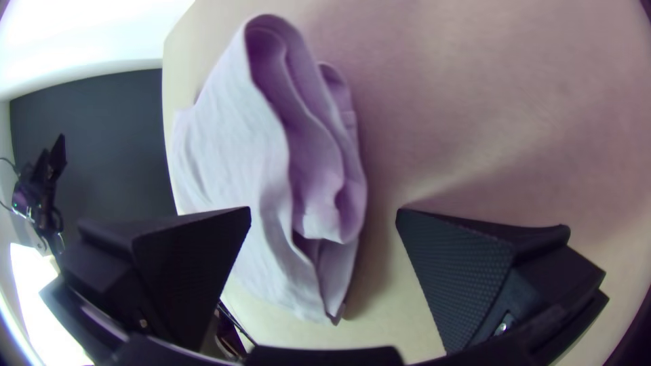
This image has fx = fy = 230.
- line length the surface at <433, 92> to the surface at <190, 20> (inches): 15.4
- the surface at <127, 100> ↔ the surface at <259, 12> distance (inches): 60.2
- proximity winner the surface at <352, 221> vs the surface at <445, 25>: surface at <445, 25>
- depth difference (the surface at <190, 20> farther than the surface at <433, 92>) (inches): 8.1
